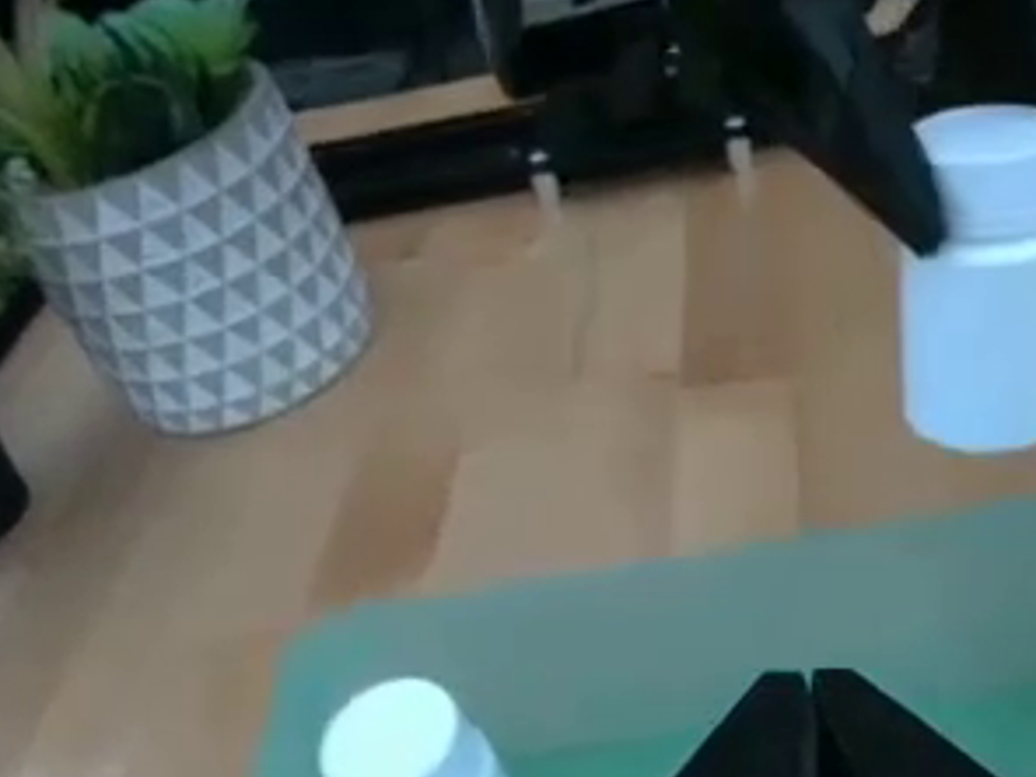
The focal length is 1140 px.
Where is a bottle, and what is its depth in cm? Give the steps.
Location: (988, 292)
Endpoints: (990, 106), (990, 449)
Size in the image = 449 - 106 = 343 px
Real size ≈ 7.9 cm
Distance from the camera = focal length × real size / size in the image = 1140 × 7.9 / 343 = 26.3 cm
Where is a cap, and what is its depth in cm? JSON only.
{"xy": [995, 145], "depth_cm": 24.4}
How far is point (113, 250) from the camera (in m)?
0.464
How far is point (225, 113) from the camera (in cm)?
48.0
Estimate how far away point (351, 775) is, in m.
0.282
